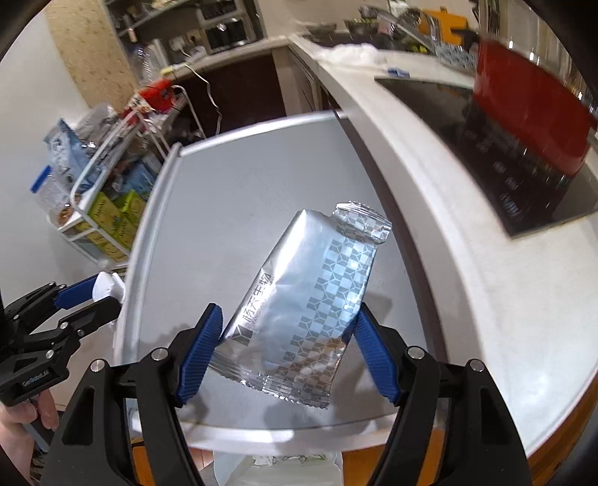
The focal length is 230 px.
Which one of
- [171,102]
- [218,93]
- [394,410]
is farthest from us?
[218,93]

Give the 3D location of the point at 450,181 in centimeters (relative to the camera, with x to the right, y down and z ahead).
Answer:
(12.2, -5.3, 13.6)

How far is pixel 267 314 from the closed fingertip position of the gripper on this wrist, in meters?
0.026

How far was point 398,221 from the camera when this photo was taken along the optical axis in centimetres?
26.2

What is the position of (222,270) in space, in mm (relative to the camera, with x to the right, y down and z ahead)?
(-82, 23, 281)

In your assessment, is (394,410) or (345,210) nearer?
(345,210)

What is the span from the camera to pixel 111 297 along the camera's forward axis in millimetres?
129

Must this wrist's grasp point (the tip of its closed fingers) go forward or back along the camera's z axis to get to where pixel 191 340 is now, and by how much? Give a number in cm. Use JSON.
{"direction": "back", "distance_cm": 4.8}

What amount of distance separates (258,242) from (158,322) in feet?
0.565

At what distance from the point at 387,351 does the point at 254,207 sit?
0.927 ft

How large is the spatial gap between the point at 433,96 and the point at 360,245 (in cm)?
27.5

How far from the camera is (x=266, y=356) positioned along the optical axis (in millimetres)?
101

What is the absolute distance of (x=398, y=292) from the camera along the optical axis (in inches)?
8.76

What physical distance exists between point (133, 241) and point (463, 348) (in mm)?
806

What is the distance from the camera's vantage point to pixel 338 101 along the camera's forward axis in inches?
11.82

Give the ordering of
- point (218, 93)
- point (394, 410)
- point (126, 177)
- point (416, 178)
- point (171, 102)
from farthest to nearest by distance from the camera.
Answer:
point (218, 93)
point (171, 102)
point (126, 177)
point (394, 410)
point (416, 178)

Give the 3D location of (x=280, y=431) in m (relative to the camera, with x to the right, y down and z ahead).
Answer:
(-0.007, 0.173, 0.173)

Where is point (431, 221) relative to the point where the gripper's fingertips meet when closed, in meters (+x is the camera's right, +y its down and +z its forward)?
(0.094, -0.057, 0.001)

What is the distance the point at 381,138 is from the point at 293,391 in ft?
0.687

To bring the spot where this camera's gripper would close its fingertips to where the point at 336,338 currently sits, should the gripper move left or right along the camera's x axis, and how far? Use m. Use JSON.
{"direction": "right", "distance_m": 0.022}

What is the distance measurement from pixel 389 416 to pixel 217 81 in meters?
1.472

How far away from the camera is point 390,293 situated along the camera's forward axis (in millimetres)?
224

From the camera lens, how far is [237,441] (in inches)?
6.58

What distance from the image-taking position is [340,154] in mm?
350

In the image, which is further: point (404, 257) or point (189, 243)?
point (189, 243)

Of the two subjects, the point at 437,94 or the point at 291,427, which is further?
the point at 437,94

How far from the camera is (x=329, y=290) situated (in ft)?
0.354
